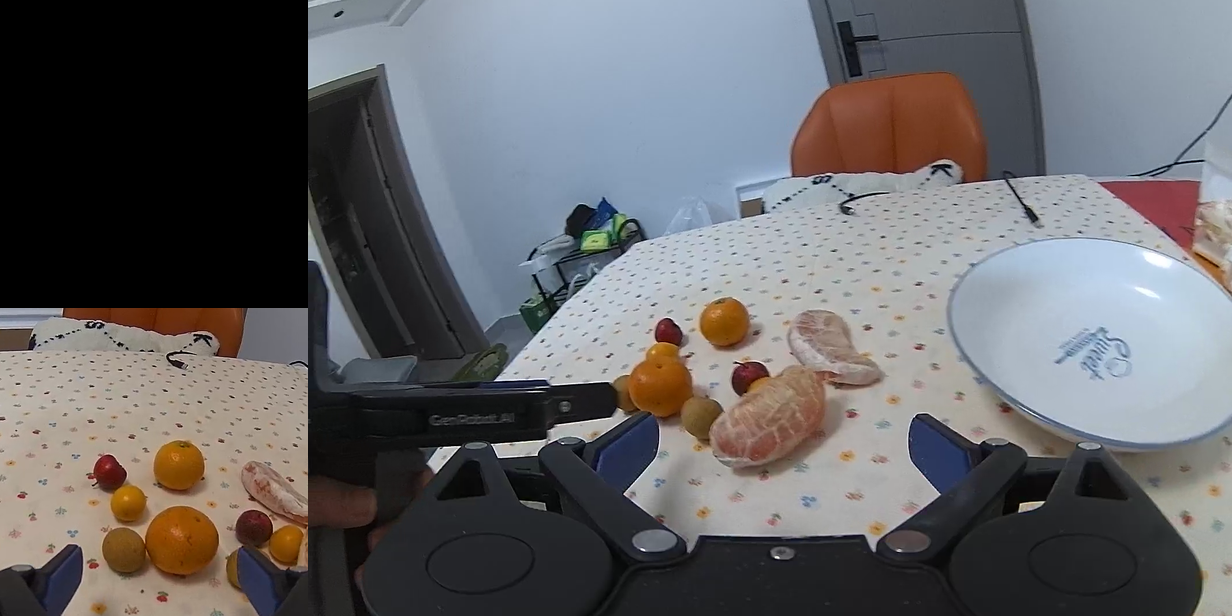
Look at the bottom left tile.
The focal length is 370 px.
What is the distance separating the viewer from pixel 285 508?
10.37 inches

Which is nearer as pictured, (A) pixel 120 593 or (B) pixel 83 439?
(A) pixel 120 593

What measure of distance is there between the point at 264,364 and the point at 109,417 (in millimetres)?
374

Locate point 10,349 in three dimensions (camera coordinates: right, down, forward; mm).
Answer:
(-651, -511, 1513)

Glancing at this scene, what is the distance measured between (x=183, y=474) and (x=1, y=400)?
0.23m

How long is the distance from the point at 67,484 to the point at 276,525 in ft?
0.54

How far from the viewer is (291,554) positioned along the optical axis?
8.69 inches

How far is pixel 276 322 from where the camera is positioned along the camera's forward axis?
5.165 feet

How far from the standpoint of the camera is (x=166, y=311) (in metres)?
0.95

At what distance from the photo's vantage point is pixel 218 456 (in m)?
0.34

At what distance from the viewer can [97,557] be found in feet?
0.72

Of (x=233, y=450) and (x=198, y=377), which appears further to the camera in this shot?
(x=198, y=377)

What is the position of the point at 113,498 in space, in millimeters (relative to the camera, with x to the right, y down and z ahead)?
(-27, 25, 243)

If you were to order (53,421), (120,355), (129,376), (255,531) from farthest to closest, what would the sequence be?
(120,355) → (129,376) → (53,421) → (255,531)

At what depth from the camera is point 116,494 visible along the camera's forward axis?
0.24 metres

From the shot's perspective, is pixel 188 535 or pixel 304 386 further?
pixel 304 386

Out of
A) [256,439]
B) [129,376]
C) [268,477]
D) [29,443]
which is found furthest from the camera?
[129,376]

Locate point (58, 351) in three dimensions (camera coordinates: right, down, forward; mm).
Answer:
(-143, -166, 517)

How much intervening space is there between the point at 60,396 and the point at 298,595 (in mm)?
355

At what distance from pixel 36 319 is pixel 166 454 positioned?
1.55 meters

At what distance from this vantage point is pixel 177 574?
0.707 feet

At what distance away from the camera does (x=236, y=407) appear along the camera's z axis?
43.4 centimetres

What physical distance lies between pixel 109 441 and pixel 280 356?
4.858ft
